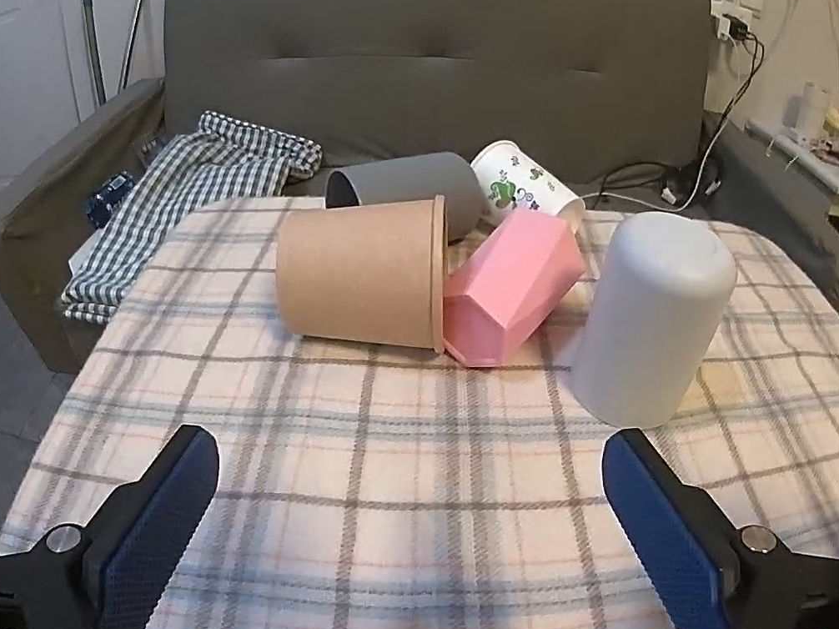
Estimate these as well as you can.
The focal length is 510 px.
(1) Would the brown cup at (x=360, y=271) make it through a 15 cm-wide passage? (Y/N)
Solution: Y
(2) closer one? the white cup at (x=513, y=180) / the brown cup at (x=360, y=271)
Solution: the brown cup
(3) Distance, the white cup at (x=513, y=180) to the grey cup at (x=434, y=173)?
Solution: approximately 6.3 cm
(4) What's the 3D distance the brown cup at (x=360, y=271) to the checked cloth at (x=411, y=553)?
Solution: approximately 13.8 cm
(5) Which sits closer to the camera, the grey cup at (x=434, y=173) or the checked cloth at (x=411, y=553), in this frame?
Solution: the checked cloth
